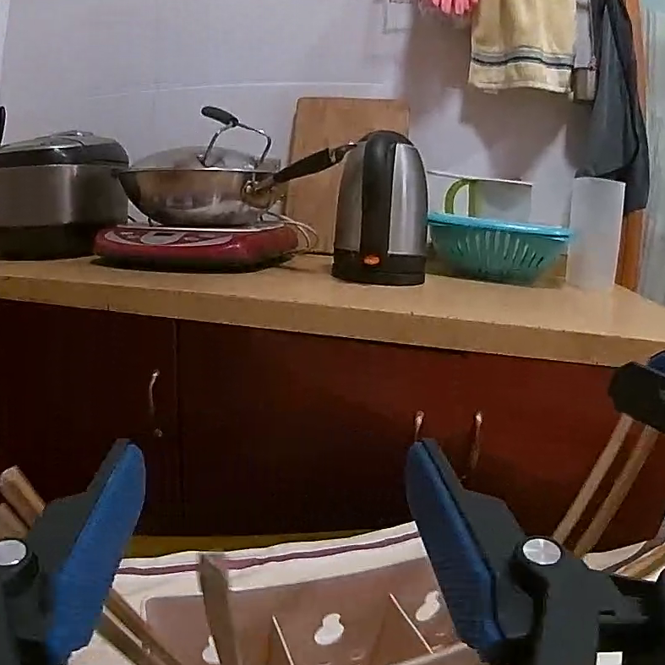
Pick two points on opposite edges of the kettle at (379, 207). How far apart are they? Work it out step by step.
Physical size ~ 13.9 cm
Edges: (337, 204), (428, 211)
Apparent size = sqrt((428 - 337)**2 + (211 - 204)**2) = 91 px
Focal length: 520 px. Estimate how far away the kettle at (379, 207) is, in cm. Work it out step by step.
Distance = focal length * physical size / apparent size = 520 * 13.9 / 91 = 79.4 cm
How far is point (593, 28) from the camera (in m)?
0.866
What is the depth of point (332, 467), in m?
0.661
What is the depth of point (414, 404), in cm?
61.5
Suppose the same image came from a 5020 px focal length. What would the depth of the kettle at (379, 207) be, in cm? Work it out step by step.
Distance = focal length * physical size / apparent size = 5020 * 13.9 / 91 = 766.8 cm
